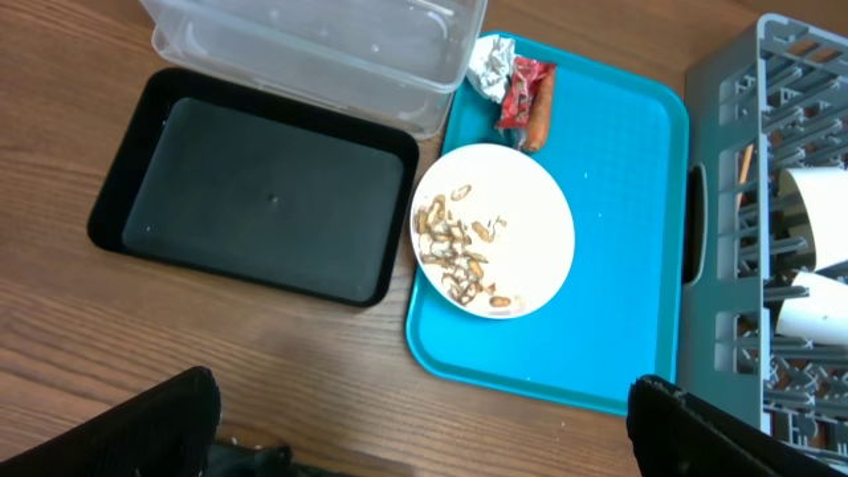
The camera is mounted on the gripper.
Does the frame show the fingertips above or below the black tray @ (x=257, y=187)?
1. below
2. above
1
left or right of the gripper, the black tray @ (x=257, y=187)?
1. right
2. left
2
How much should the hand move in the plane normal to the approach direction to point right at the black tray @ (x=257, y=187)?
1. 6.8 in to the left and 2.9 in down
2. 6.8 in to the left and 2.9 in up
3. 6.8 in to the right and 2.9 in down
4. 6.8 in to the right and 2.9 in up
1
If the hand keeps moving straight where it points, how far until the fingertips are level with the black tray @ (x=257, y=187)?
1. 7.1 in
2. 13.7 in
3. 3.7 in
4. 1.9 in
2
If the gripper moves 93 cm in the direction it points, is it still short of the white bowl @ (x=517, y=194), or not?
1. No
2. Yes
1
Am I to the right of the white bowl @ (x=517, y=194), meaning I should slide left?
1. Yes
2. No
2
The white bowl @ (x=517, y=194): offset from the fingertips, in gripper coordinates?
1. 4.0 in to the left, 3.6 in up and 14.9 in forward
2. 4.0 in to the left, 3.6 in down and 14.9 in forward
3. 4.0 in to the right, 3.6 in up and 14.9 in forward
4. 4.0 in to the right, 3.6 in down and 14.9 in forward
4
